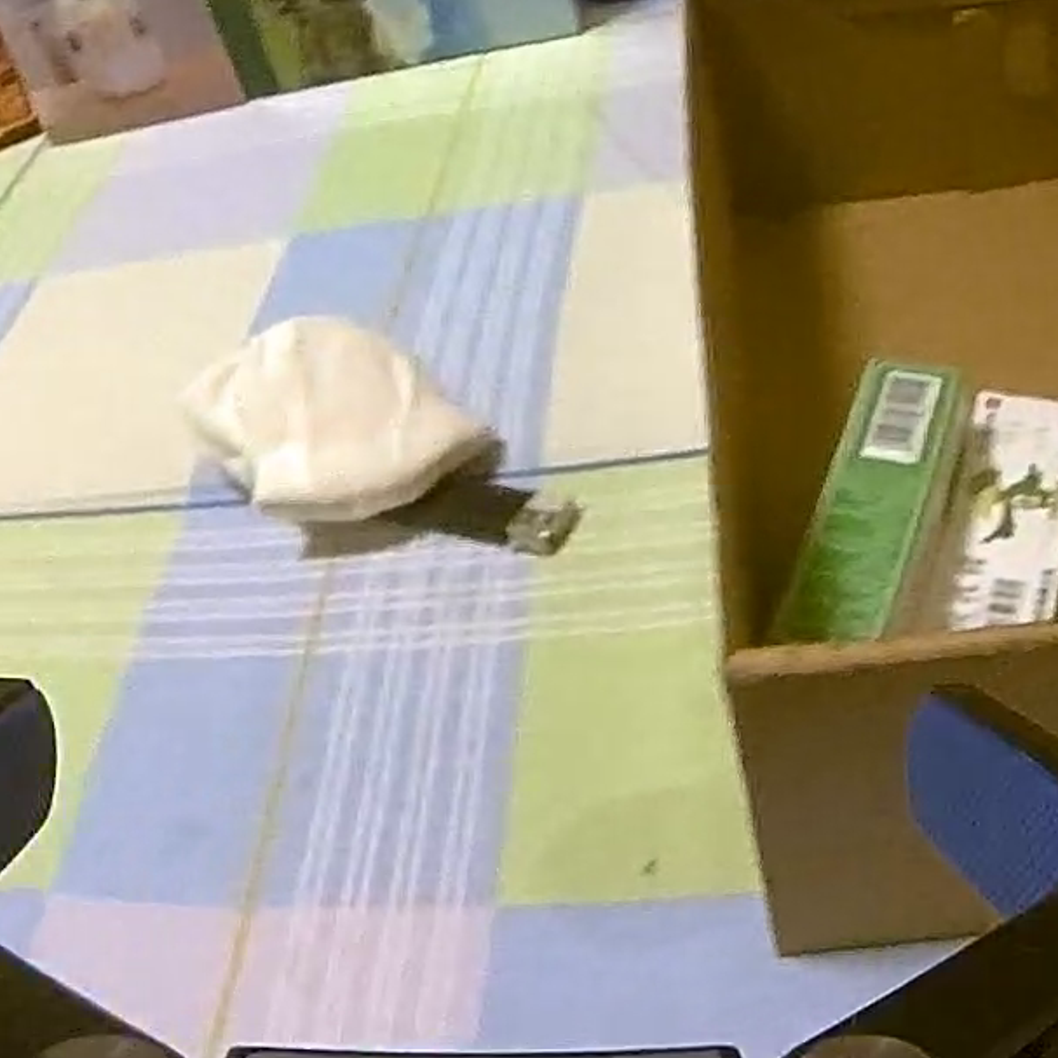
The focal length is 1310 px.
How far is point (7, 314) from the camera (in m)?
0.656
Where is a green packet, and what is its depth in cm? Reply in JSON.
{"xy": [896, 467], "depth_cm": 35.5}
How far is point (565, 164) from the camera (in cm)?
62.9
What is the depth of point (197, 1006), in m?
0.341
